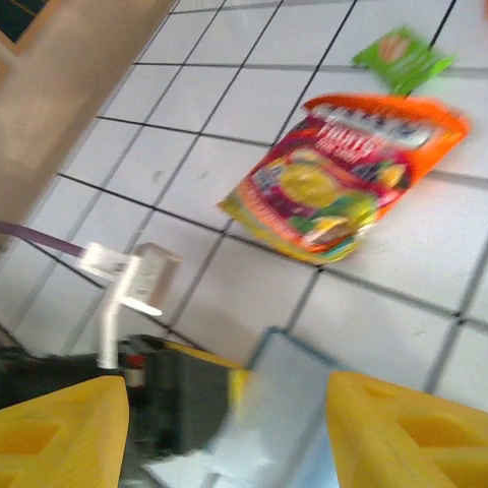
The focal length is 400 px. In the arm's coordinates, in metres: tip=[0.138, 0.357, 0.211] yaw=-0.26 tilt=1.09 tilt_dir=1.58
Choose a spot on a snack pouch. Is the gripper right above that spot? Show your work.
Snack pouch: pixel (350, 160)
Going straight down, the gripper lands at: (374, 457)
Error right in the picture ≈ 0.030 m, ignoring height (the point only appears left of the landing spot because of the viewpoint)
Error up in the picture ≈ 0.189 m
Picture right, in the arm's axes = (cos(yaw), sin(yaw)) = (cos(-0.26), sin(-0.26)) = (0.966, -0.257)
Picture up, in the arm's axes = (-sin(yaw), cos(yaw)) = (0.257, 0.966)
Move = error right · picture right + error up · picture up = 0.030 · (0.966, -0.257) + 0.189 · (0.257, 0.966) = (0.078, 0.175) m
Goal = tip + move = (0.138, 0.357) + (0.078, 0.175) = (0.216, 0.532) m
Length of the move = √(0.078² + 0.175²) = 0.192 m
Lined up (within 0.02 m)? 0.192 ≥ 0.02, so no
